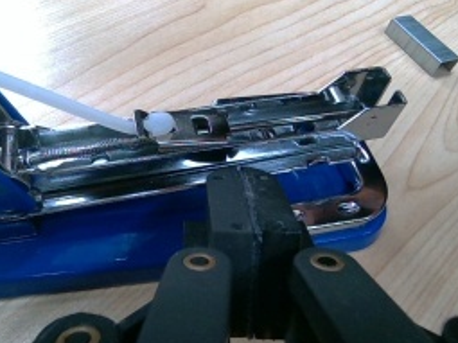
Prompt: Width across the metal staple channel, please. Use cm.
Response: 1.4 cm

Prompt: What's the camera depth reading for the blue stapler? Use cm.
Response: 10.0 cm

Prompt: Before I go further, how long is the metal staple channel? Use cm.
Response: 3.8 cm

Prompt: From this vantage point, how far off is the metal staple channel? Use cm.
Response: 18.0 cm

